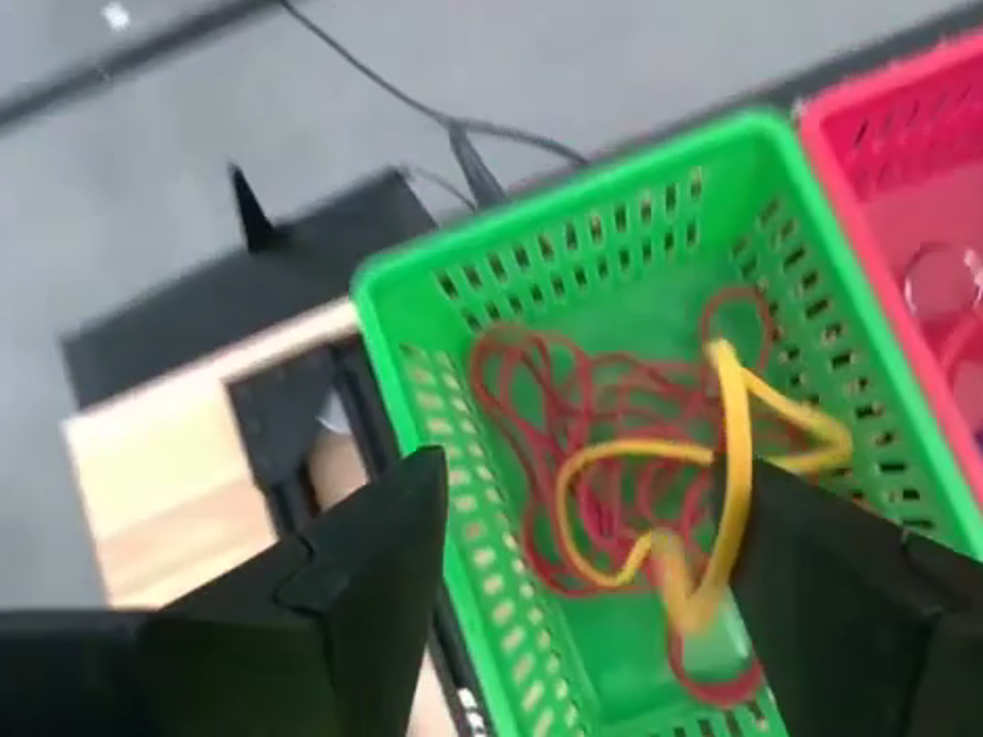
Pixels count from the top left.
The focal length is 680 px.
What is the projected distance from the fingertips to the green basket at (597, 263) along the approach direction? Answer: about 4.0 inches
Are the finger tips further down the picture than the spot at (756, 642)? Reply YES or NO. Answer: NO
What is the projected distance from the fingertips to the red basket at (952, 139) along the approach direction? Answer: about 4.1 inches
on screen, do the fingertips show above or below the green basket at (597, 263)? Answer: below
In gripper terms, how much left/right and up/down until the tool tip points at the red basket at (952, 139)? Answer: right: 4.4 inches / up: 2.0 inches
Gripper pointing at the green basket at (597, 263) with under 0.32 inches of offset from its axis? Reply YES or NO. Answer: NO
